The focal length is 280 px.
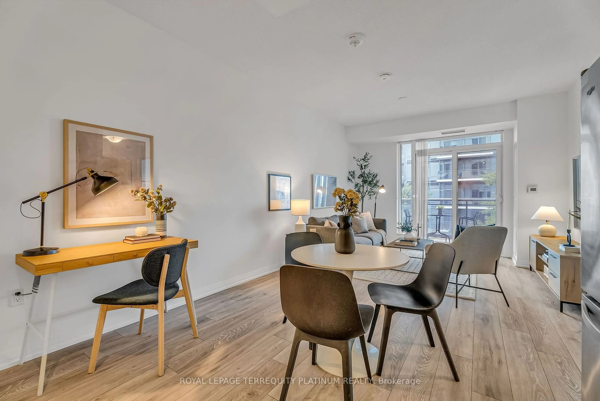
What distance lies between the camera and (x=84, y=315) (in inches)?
92.7

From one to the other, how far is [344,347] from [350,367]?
100 millimetres

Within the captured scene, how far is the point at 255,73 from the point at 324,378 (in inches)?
142

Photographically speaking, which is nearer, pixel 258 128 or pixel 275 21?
pixel 275 21

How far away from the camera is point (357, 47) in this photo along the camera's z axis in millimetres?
3076

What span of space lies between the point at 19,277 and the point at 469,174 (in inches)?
276

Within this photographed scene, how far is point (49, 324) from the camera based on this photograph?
5.80ft

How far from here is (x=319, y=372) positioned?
75.7 inches

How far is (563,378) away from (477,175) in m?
4.83

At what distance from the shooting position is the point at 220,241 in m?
3.51

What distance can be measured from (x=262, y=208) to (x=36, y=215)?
8.29ft

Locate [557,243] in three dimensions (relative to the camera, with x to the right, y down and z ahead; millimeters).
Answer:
(3294, 549, 3551)

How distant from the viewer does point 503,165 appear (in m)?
5.55

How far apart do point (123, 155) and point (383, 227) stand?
16.1 feet

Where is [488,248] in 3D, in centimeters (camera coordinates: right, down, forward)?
(204, 52, 299)

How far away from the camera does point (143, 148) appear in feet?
8.91

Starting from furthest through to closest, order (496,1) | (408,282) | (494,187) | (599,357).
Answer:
(494,187) → (408,282) → (496,1) → (599,357)

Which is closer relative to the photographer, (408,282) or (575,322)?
(575,322)

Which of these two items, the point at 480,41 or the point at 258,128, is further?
the point at 258,128

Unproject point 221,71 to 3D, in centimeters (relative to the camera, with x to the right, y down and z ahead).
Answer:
(-100, -164, 352)

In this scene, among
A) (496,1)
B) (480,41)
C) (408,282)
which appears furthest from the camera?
(408,282)

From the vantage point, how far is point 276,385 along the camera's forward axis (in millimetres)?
1792

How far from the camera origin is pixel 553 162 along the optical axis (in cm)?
443
